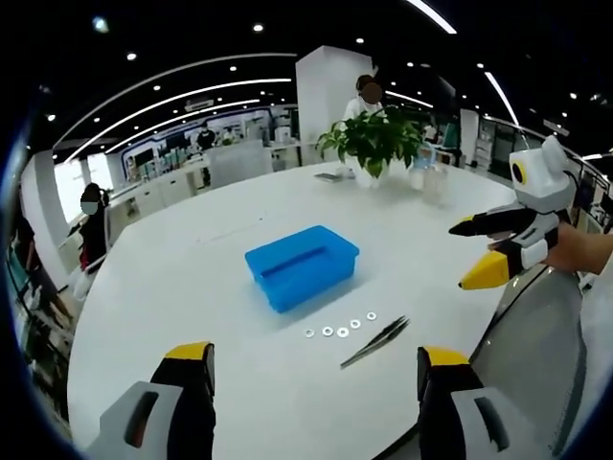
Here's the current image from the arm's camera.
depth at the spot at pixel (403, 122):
58.3 cm
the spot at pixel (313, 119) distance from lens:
284.2 cm
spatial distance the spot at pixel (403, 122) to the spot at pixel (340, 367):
76.3 cm
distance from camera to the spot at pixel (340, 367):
22.4 cm
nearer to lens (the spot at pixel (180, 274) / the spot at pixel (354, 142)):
The spot at pixel (180, 274)
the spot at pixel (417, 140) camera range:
60.4 cm
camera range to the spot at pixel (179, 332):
26.5 cm
